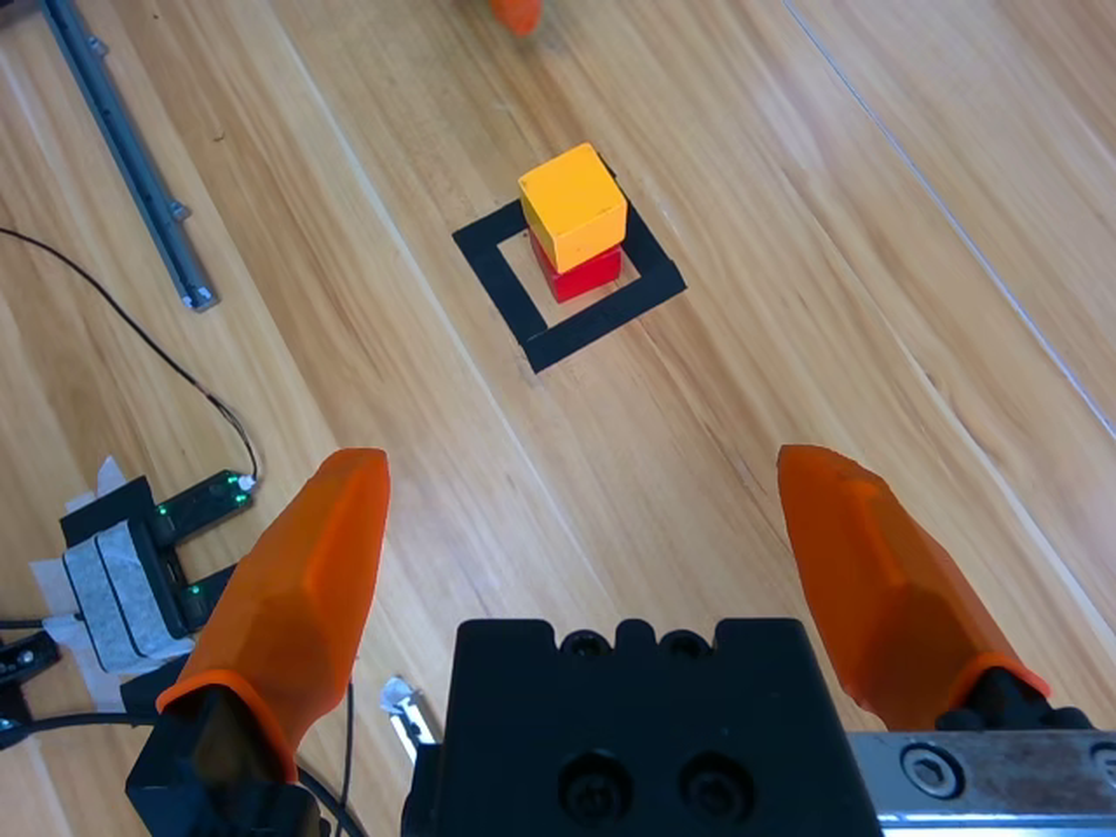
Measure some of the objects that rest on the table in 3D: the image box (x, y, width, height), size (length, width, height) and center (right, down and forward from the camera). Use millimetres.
- black electronic device: [59, 471, 196, 167]; [109, 86, 19]; [-223, 57, 382] mm

